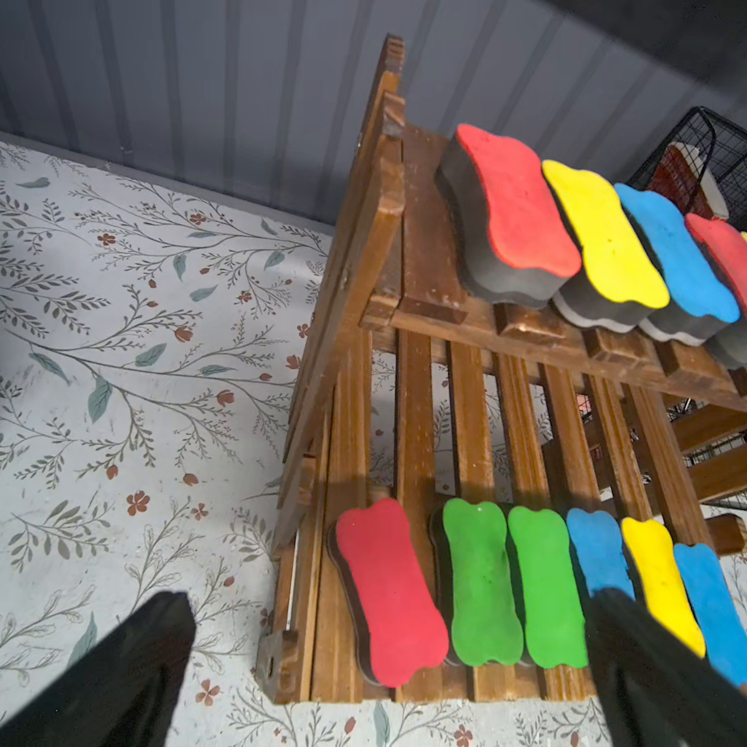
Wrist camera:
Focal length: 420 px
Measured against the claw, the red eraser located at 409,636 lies right.
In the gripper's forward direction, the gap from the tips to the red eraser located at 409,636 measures 0.050 metres.
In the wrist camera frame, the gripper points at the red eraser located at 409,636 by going down.
